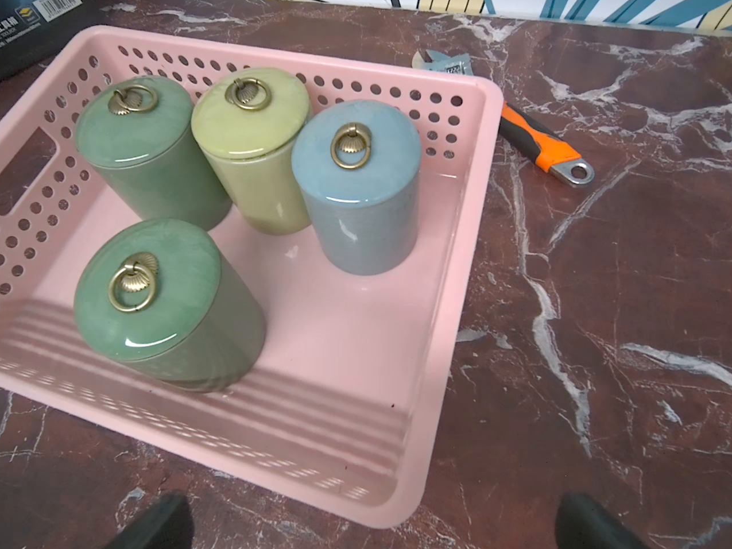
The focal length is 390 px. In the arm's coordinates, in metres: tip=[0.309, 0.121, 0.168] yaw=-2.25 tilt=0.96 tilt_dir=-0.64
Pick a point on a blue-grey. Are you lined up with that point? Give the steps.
Blue-grey: pixel (358, 186)
Going straight down, the gripper lands at: (382, 515)
Gap right in the picture ≈ -0.013 m
Gap up in the picture ≈ 0.154 m
Picture right, in the arm's axes = (cos(yaw), sin(yaw)) = (cos(-2.25), sin(-2.25)) = (-0.628, -0.778)
Picture up, in the arm's axes = (-sin(yaw), cos(yaw)) = (0.778, -0.628)
Move = gap right × picture right + gap up × picture up = -0.013 × (-0.628, -0.778) + 0.154 × (0.778, -0.628) = (0.128, -0.087) m
Target = tip + move = (0.309, 0.121) + (0.128, -0.087) = (0.437, 0.034) m
Length of the move = √(0.128² + (-0.087)²) = 0.155 m
Lined up (within 0.02 m)? 0.155 ≥ 0.02, so no
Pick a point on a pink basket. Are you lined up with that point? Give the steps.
Pink basket: pixel (463, 252)
Going straight down, the gripper lands at: (382, 515)
Gap right in the picture ≈ 0.043 m
Gap up in the picture ≈ 0.116 m
Picture right, in the arm's axes = (cos(yaw), sin(yaw)) = (cos(-2.25), sin(-2.25)) = (-0.628, -0.778)
Picture up, in the arm's axes = (-sin(yaw), cos(yaw)) = (0.778, -0.628)
Move = gap right × picture right + gap up × picture up = 0.043 × (-0.628, -0.778) + 0.116 × (0.778, -0.628) = (0.063, -0.106) m
Target = tip + move = (0.309, 0.121) + (0.063, -0.106) = (0.372, 0.015) m
Length of the move = √(0.063² + (-0.106)²) = 0.123 m
Lined up (within 0.02 m)? 0.123 ≥ 0.02, so no
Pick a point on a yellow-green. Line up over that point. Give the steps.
Yellow-green: pixel (253, 138)
Going straight down, the gripper lands at: (382, 515)
Gap right in the picture ≈ -0.079 m
Gap up in the picture ≈ 0.192 m
Picture right, in the arm's axes = (cos(yaw), sin(yaw)) = (cos(-2.25), sin(-2.25)) = (-0.628, -0.778)
Picture up, in the arm's axes = (-sin(yaw), cos(yaw)) = (0.778, -0.628)
Move = gap right × picture right + gap up × picture up = -0.079 × (-0.628, -0.778) + 0.192 × (0.778, -0.628) = (0.199, -0.059) m
Target = tip + move = (0.309, 0.121) + (0.199, -0.059) = (0.508, 0.062) m
Length of the move = √(0.199² + (-0.059)²) = 0.208 m
Lined up before moving (within 0.02 m)? 0.208 ≥ 0.02, so no
